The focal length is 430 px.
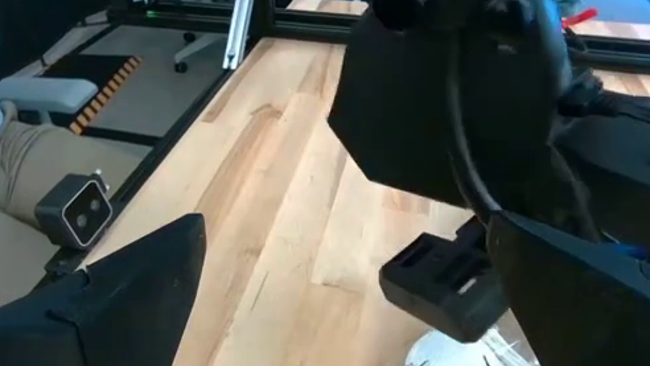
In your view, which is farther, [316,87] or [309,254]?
[316,87]

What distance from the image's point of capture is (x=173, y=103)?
6.941 feet

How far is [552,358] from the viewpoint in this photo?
0.087m

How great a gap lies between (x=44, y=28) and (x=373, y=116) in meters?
3.129

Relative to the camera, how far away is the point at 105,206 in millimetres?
366

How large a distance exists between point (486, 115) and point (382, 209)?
28.6cm

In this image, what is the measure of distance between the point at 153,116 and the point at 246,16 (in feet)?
5.182

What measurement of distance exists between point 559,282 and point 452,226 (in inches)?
12.09

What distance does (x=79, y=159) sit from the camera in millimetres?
745

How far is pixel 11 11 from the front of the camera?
2.302m

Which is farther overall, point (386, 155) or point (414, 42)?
point (386, 155)

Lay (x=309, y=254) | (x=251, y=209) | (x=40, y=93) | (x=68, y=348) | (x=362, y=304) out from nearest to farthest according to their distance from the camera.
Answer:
(x=68, y=348) < (x=362, y=304) < (x=309, y=254) < (x=251, y=209) < (x=40, y=93)

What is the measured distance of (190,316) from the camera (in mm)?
318

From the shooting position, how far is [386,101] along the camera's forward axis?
0.410 feet

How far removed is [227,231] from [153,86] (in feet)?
6.921

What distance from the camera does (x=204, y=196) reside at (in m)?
0.411

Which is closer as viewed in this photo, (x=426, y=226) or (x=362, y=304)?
(x=362, y=304)

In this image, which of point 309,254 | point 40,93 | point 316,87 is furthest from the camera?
point 40,93

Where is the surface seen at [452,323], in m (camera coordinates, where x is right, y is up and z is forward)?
(0.050, -0.055, 0.173)

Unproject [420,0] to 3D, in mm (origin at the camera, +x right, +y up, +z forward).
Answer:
(24, 46, 107)

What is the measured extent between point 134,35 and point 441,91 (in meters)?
3.075

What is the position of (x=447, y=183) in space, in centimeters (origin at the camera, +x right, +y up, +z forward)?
(3.6, 0.0, 13.0)

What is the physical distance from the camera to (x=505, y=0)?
0.100m
